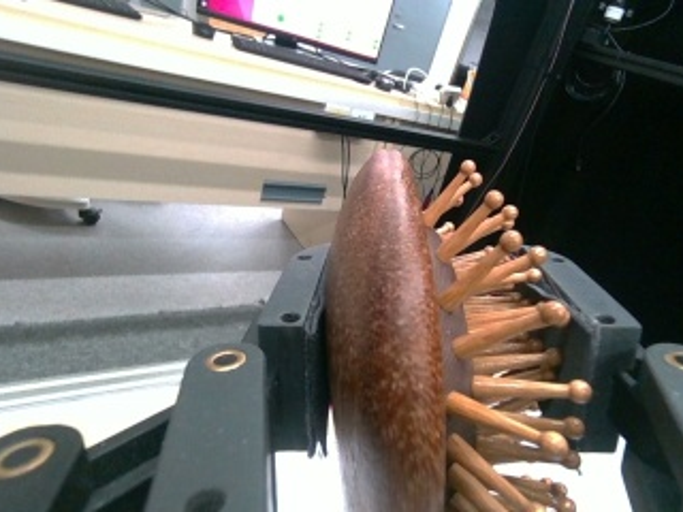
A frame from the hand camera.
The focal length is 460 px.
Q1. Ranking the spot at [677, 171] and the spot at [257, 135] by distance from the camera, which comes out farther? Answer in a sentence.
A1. Of the spot at [677, 171] and the spot at [257, 135], the more distant from the viewpoint is the spot at [257, 135].

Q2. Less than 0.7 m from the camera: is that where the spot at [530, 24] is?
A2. No

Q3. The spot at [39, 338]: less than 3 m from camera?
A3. Yes

